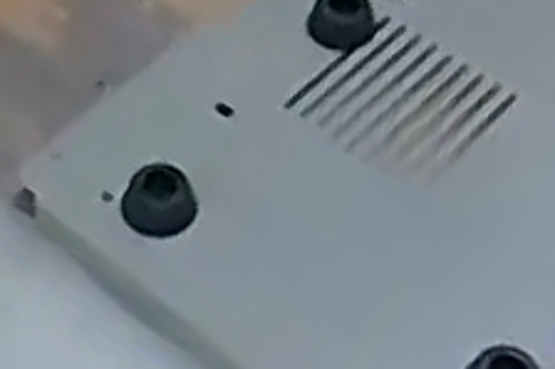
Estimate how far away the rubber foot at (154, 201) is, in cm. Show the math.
Edge pixels: (119, 204), (198, 204)
Actual span: about 2.7 cm
Span in pixels = 198 - 119 = 79 px
Focal length: about 1490 px
Depth = focal length * actual span / span in pixels = 1490 * 2.7 / 79 = 50.9 cm
